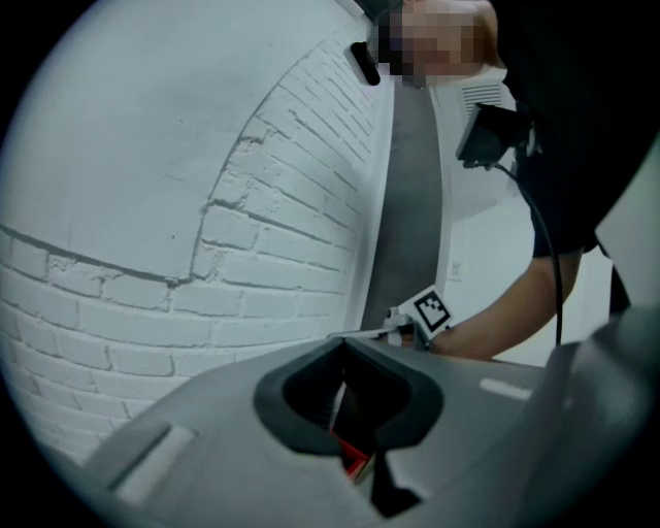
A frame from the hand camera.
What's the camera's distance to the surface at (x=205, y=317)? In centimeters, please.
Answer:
Approximately 21.4 centimeters.
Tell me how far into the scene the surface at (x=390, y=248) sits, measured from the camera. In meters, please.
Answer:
Approximately 0.511 meters.
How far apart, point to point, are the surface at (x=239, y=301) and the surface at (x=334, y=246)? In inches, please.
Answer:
Approximately 10.5 inches.
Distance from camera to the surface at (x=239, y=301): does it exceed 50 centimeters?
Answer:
No.
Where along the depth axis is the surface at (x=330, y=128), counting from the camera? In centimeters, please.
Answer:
Approximately 36.9 centimeters.
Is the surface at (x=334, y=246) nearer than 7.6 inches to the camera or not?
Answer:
No.
